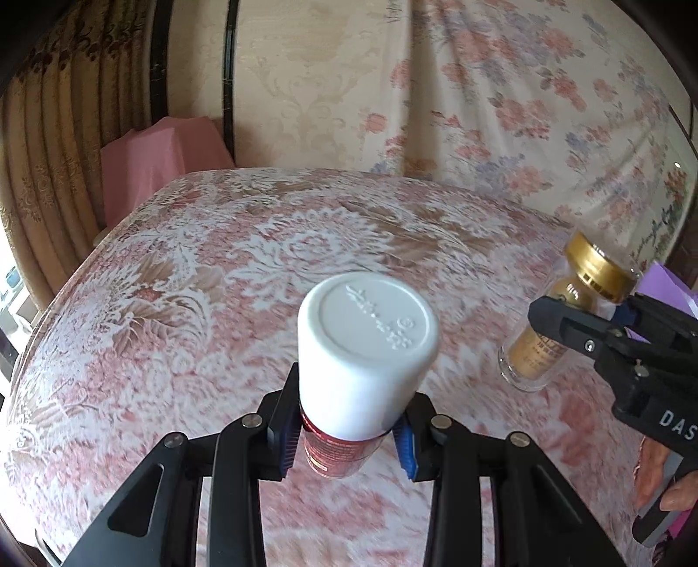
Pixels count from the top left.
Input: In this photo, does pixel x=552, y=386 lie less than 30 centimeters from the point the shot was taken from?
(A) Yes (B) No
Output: A
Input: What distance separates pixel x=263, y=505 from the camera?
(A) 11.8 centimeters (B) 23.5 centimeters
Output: A
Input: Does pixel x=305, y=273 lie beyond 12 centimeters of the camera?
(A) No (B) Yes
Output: B
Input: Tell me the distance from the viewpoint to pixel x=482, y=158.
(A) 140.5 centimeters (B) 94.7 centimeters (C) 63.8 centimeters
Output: C
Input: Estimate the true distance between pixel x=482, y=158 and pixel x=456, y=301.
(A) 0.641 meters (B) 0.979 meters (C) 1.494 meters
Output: A
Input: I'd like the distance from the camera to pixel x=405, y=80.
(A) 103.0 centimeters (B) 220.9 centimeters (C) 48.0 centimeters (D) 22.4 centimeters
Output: C
